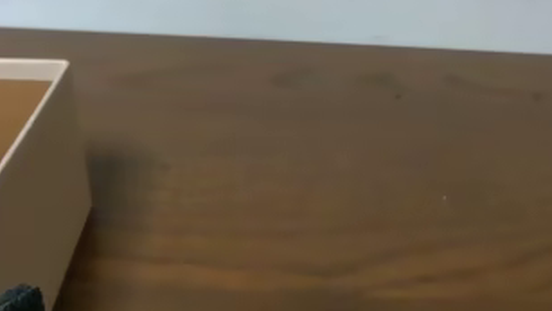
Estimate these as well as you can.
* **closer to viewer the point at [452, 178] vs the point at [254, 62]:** the point at [452, 178]
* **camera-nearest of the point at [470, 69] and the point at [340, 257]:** the point at [340, 257]
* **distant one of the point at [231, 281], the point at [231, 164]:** the point at [231, 164]
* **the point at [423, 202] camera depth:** 39.3 cm
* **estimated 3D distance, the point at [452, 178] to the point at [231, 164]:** 15.9 cm
